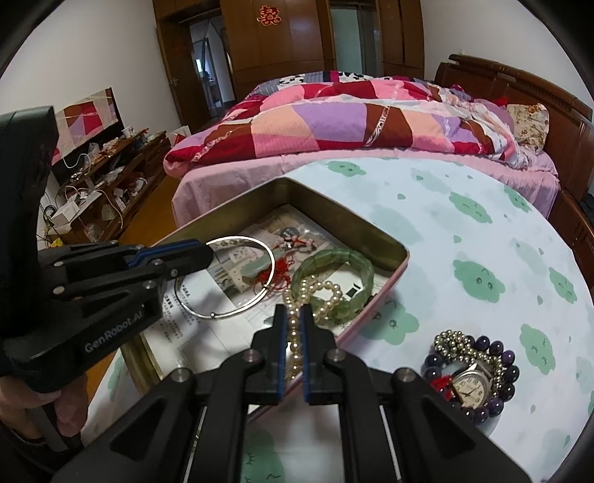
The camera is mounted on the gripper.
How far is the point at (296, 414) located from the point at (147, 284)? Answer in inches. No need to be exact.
5 in.
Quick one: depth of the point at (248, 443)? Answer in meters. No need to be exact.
0.11 m.
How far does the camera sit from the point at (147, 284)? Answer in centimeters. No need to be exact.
9 cm.
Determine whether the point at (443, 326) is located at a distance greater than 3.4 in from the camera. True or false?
True.
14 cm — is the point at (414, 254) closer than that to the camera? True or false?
False.
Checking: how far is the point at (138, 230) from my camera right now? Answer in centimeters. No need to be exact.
135 cm.
